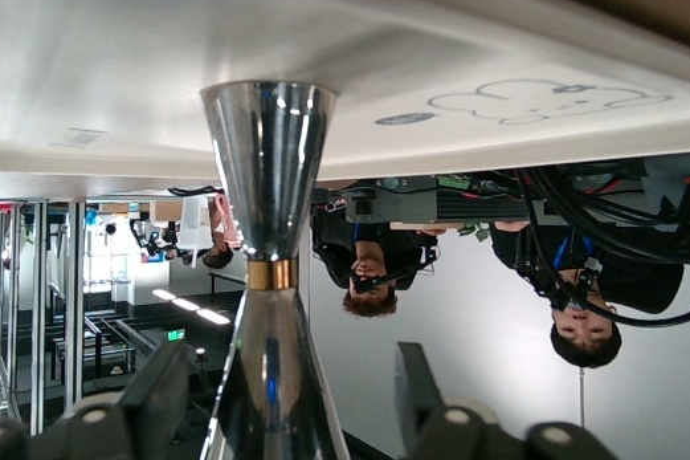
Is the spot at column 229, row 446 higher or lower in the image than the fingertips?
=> lower
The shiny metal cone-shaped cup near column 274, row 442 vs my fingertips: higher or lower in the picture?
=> lower
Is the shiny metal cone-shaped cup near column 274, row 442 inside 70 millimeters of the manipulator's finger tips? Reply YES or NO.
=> YES
